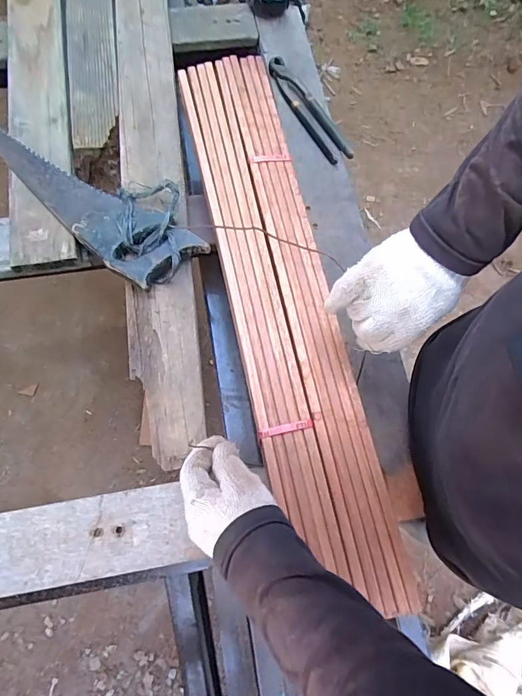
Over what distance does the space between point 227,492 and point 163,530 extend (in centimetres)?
15.6

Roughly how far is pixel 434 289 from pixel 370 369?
7.57 inches

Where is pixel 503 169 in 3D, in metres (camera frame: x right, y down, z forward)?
(0.195, -0.143, 0.350)

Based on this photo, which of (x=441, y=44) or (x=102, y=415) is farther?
(x=441, y=44)

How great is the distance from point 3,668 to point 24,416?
0.645 metres

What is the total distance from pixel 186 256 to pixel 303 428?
27.7cm

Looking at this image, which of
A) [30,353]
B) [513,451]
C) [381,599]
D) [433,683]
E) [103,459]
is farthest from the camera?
[30,353]

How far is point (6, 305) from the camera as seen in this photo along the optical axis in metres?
1.477

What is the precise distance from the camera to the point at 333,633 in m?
0.309

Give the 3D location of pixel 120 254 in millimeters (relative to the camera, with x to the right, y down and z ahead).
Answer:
(-189, -125, 586)

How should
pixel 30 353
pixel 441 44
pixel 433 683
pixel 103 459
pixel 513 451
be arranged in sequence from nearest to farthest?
pixel 513 451
pixel 433 683
pixel 103 459
pixel 30 353
pixel 441 44

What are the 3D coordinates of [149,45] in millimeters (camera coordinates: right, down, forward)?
(-194, -525, 757)

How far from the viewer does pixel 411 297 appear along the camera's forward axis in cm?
40.6

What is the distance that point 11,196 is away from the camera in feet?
2.082

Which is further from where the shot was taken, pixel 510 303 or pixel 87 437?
pixel 87 437

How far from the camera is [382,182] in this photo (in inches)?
63.75

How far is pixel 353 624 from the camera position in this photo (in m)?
0.318

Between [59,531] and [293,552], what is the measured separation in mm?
298

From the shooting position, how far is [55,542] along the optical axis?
0.501 metres

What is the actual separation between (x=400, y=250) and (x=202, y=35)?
656 mm

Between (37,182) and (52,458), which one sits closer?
(37,182)

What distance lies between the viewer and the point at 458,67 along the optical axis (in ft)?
6.154

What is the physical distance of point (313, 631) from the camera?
31.4 cm
